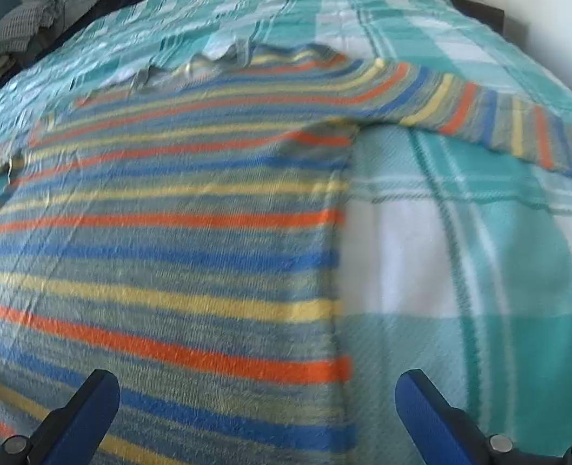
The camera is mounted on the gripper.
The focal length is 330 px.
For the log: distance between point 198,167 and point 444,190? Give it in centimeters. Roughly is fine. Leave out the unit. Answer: 17
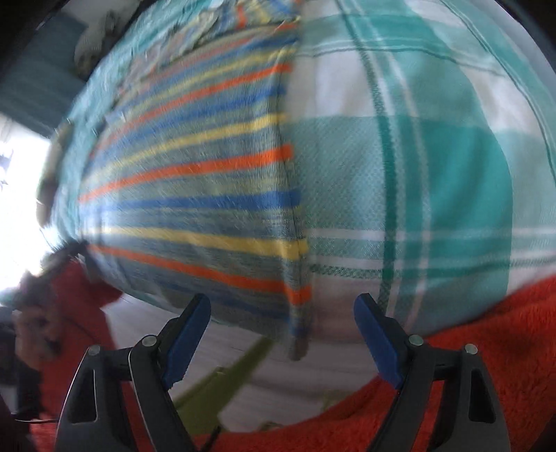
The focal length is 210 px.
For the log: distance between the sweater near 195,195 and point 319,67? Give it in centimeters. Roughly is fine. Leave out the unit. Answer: 14
